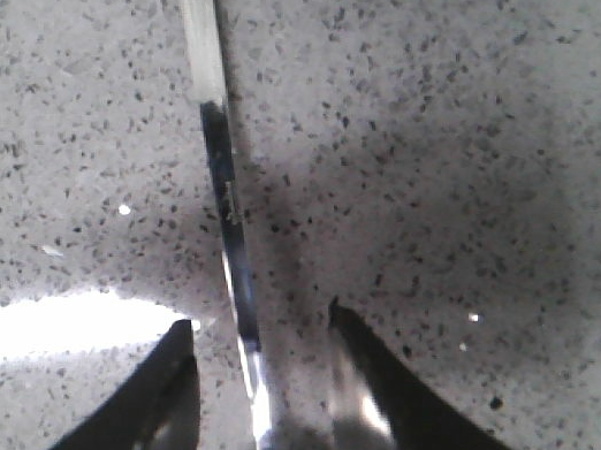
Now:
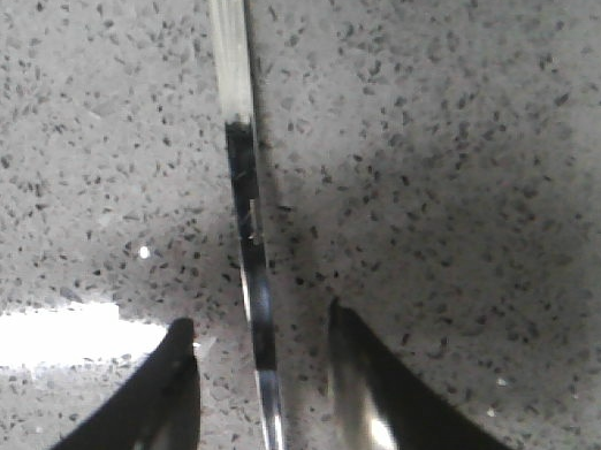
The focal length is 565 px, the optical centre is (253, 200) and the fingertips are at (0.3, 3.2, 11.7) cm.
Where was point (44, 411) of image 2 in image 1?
[32, 368]
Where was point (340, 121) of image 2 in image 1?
[307, 69]
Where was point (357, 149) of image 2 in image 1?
[325, 96]
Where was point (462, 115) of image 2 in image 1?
[425, 58]
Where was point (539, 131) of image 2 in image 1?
[499, 70]
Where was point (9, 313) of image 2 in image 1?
out of view
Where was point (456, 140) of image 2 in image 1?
[420, 83]
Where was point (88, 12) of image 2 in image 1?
out of view
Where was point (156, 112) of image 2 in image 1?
[126, 67]
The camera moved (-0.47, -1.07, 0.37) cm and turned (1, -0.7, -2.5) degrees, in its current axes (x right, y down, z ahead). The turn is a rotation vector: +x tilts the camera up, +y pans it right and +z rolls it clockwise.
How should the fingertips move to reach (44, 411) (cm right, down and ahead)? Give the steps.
Match in image 1: (32, 368)
Lens distortion: small
Corrected for the turn = (32, 368) rotated by (-1, 0.7, 2.5) degrees = (31, 368)
Parallax in y = 368 − 411 = -43 px
Pixels from centre = 368 − 200 = 168 px
Depth = (focal length × move down − pixels from centre × move ahead) / parallax = (565 × (-1.07) − 168 × 0.37) / (-43) = (-604.55 − 62.16) / (-43) = -666.71 / (-43) = 15.5 cm
Right of the camera = (x − centre x) × depth / focal length = (44 − 253) × 15.5 / 565 = -5.7 cm
Down from the camera = (y − centre y) × depth / focal length = (411 − 200) × 15.5 / 565 = 5.8 cm
From the fingertips = (right, down, depth) − fingertips = (-5.7, 5.8, 15.5) − (0.3, 3.2, 11.7) = (-6.0, 2.6, 3.8) cm
Is that point where the fingertips would close? no
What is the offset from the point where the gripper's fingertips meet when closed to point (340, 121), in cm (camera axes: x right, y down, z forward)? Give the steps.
Match in image 1: (307, 69)
Lens distortion: small
Corrected for the turn = (307, 69) rotated by (-1, 0.7, 2.5) degrees = (319, 82)
Parallax in y = 82 − 121 = -39 px
Pixels from centre = 82 − 200 = -118 px
Depth = (focal length × move down − pixels from centre × move ahead) / parallax = (565 × (-1.07) − (-118) × 0.37) / (-39) = (-604.55 − (-43.66)) / (-39) = -560.89 / (-39) = 14.4 cm
Right of the camera = (x − centre x) × depth / focal length = (340 − 253) × 14.4 / 565 = 2.2 cm
Down from the camera = (y − centre y) × depth / focal length = (121 − 200) × 14.4 / 565 = -2.0 cm
From the fingertips = (right, down, depth) − fingertips = (2.2, -2.0, 14.4) − (0.3, 3.2, 11.7) = (1.9, -5.2, 2.7) cm
Is that point where the fingertips would close? no
